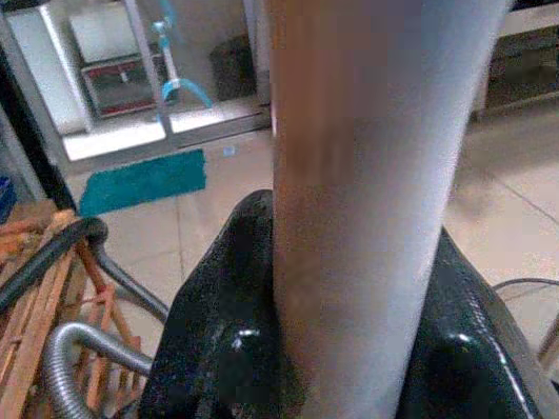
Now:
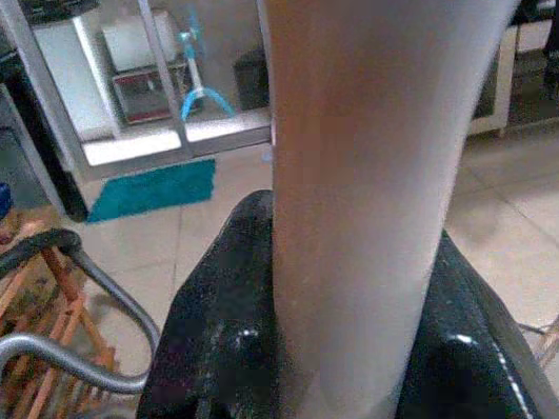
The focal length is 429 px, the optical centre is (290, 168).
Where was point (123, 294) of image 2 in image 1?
[137, 285]
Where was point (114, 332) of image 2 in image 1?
[134, 322]
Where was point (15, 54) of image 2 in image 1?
out of view
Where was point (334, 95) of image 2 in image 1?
on the gripper
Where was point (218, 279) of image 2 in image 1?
on the gripper
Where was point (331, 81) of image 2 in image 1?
on the gripper
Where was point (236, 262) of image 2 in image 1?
on the gripper
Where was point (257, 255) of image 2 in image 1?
on the gripper
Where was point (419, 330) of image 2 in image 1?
on the gripper
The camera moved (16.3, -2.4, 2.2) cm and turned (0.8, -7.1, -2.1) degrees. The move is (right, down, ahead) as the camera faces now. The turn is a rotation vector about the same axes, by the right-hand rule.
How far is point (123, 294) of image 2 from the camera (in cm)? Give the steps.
Same point in image 1: (137, 285)
Lens distortion: small
Without the rotation = (137, 285) rotated by (-0.8, 7.1, 2.1) degrees = (190, 283)
Disparity in x = 190 − 123 = 67 px
Pixels from centre = 190 − 290 = -100 px
Depth = (focal length × move right − pixels from centre × move ahead) ÷ disparity = (429 × 16.3 − (-100) × 2.2) ÷ 67 = (6992.7 − (-220)) ÷ 67 = 7212.7 ÷ 67 = 107.7 cm
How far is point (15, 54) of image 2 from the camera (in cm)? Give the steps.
Same point in image 1: out of view, so can't triangulate
Depth by eye ≈ 125.6 cm
